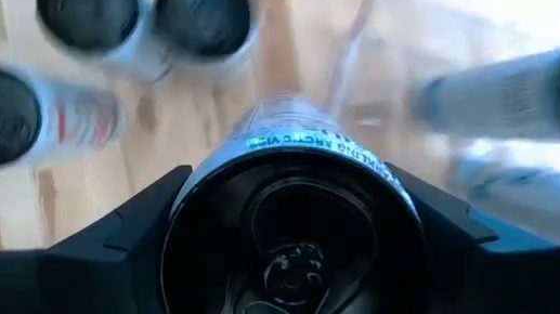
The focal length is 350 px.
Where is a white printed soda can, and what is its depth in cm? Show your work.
Pixel: (14, 117)
Edges: (29, 69), (29, 165)
Size in the image = 165 - 69 = 96 px
Physical size ≈ 5.1 cm
Depth = focal length × physical size / size in the image = 350 × 5.1 / 96 = 18.6 cm
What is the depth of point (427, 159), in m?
0.352
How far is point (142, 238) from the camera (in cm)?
6.7
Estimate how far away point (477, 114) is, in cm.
24.6
